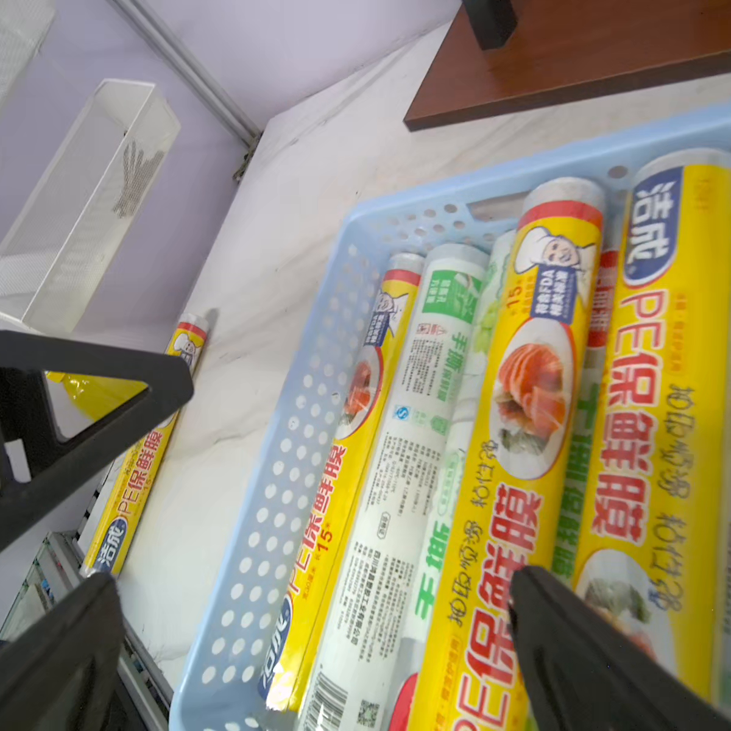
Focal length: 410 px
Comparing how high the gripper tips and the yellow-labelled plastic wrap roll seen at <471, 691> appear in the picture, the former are higher.
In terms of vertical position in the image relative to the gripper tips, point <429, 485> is further up.
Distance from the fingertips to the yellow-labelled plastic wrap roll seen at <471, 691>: 10.0 cm.
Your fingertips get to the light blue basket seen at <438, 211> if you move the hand 8.4 cm to the right, 4.6 cm up and 22.9 cm forward.
